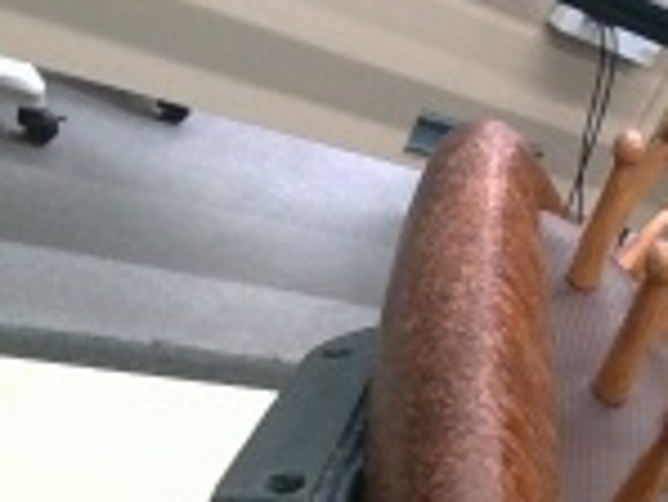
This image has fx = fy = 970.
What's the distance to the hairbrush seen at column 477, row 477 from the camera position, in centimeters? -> 6.6 centimeters
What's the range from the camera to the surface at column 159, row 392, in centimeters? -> 35.1 centimeters
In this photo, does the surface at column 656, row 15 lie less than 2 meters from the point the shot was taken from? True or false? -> true
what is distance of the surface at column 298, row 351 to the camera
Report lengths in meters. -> 1.516 meters
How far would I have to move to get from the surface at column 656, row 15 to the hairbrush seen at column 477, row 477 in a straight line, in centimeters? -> 108.2 centimeters
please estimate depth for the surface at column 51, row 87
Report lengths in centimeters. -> 195.7 centimeters
